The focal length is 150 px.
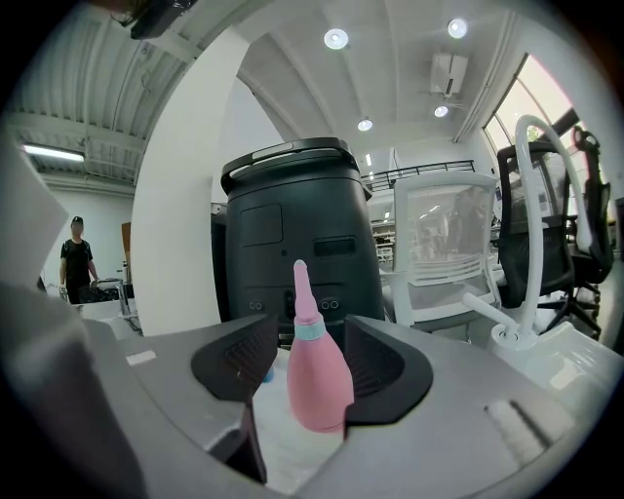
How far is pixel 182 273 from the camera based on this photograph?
33.1 cm

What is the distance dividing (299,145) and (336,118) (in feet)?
18.358

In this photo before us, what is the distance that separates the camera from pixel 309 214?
1.365ft

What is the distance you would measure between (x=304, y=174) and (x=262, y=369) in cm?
46.2

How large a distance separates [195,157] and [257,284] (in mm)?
477

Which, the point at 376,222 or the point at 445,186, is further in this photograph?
the point at 376,222

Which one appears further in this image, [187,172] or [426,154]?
[426,154]

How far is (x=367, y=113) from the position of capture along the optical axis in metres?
3.738

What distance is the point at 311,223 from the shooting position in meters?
0.413

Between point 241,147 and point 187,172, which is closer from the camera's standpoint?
point 187,172

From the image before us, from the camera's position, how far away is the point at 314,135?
4949mm

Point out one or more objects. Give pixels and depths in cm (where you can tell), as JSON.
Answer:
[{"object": "black machine", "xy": [292, 234], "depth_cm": 41.8}, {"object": "pink spray bottle", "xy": [317, 381]}, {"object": "white chair", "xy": [444, 244], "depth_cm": 41.5}]

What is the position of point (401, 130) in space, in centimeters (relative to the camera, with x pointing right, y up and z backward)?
(322.5, 417.1, -406.3)

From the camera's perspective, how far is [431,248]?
0.429 meters

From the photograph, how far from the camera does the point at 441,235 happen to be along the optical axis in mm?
409

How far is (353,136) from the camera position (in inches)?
186.36

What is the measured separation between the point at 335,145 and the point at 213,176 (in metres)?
0.433

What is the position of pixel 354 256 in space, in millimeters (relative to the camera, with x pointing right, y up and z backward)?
(116, -35, -400)
